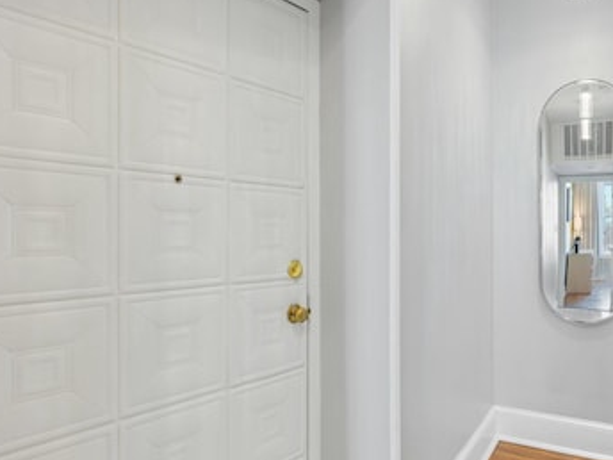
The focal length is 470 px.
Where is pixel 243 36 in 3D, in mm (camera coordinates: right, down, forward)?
(-165, -539, 1366)

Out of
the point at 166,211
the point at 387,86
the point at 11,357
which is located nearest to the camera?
the point at 11,357

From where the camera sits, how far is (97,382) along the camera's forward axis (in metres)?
1.05

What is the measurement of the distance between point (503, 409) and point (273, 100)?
2.08m

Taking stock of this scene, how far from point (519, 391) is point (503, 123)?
1484 mm

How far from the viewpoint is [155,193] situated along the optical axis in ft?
3.82

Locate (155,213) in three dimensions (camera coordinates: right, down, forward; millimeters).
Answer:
(-341, -38, 1163)

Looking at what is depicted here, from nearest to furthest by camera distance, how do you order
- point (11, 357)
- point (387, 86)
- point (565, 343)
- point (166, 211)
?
1. point (11, 357)
2. point (166, 211)
3. point (387, 86)
4. point (565, 343)

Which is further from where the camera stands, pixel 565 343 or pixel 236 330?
pixel 565 343

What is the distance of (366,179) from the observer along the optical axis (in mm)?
1457

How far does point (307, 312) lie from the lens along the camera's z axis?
1.51 metres

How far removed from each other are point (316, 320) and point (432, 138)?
0.78 meters

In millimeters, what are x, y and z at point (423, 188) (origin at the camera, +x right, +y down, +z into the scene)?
(420, -147, 1616)

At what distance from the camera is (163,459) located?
1153 millimetres

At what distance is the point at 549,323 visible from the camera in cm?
233

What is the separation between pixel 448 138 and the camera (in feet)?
6.08

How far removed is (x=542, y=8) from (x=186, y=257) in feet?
7.61

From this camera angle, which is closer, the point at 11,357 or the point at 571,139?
the point at 11,357

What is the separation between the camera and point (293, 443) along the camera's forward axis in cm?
148

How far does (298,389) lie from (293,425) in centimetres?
11

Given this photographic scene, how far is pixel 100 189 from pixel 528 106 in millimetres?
2205

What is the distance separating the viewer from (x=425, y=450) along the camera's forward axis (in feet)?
5.22

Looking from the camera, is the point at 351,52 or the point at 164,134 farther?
the point at 351,52
